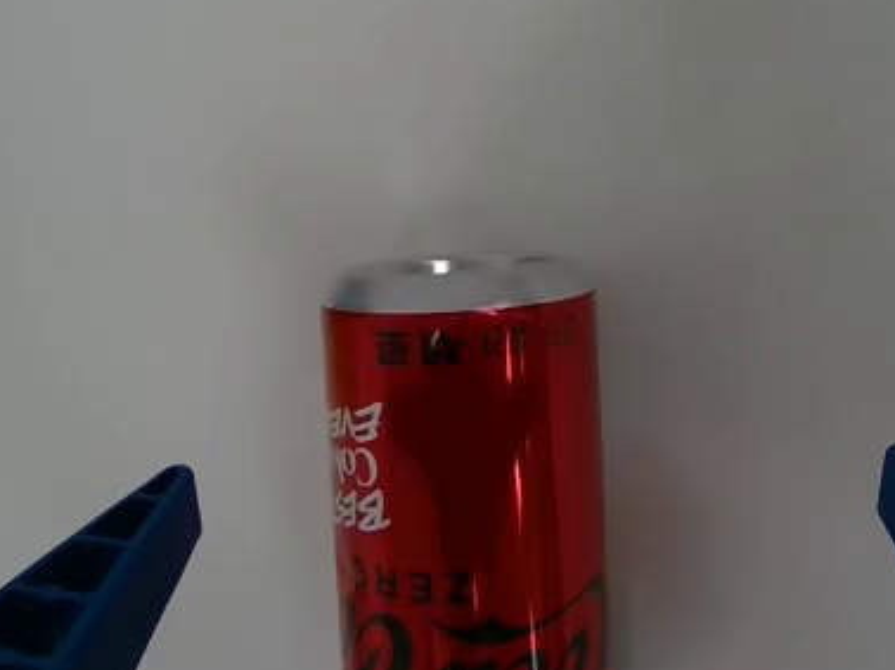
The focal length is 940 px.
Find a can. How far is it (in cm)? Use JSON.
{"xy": [474, 569], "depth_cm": 15.8}
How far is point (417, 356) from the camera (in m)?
0.16
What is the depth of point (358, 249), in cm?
22.0
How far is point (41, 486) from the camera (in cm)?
26.4
